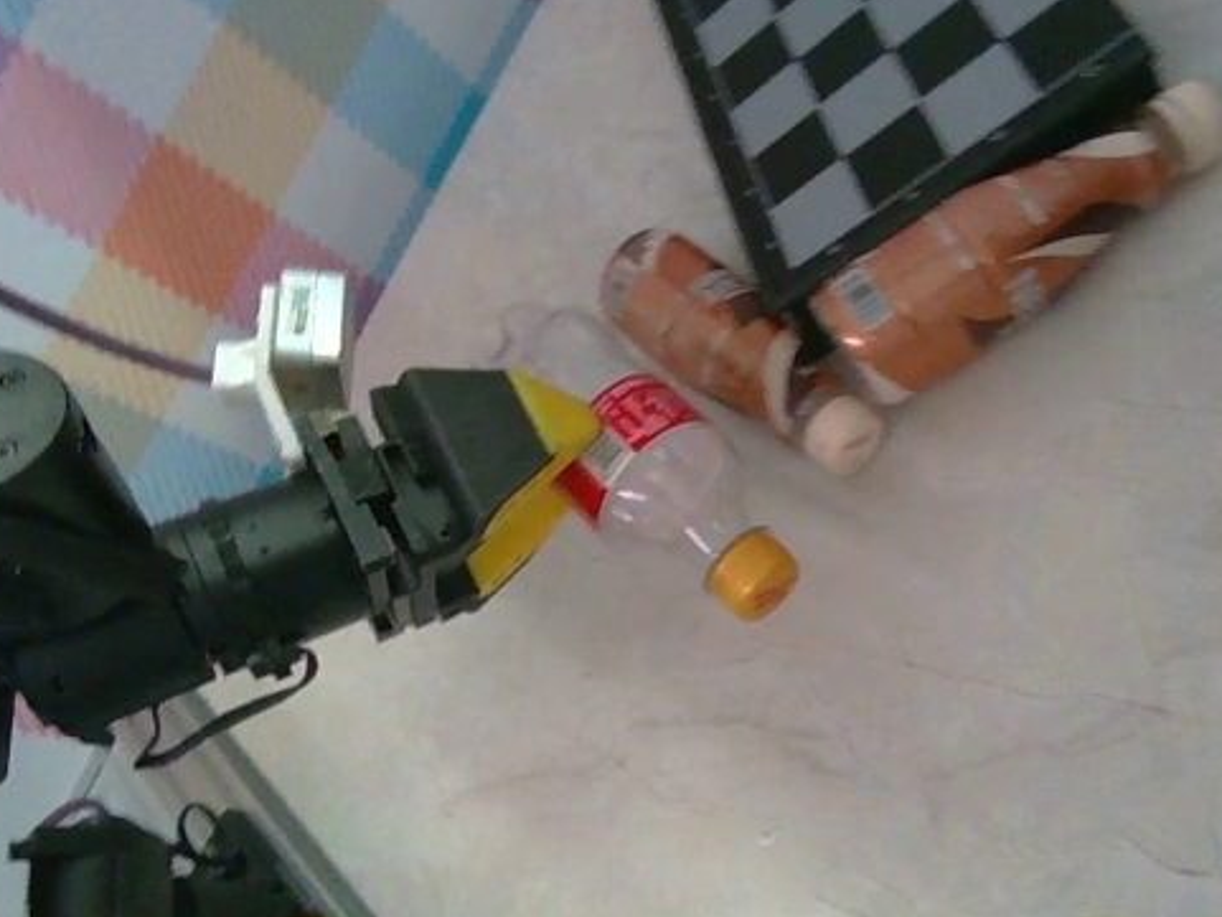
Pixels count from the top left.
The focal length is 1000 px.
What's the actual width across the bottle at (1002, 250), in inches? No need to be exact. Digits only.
2

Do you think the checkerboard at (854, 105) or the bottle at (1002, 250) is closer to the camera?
bottle

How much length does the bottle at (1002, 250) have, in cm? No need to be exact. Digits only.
17

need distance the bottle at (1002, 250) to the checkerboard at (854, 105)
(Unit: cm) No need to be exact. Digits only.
13

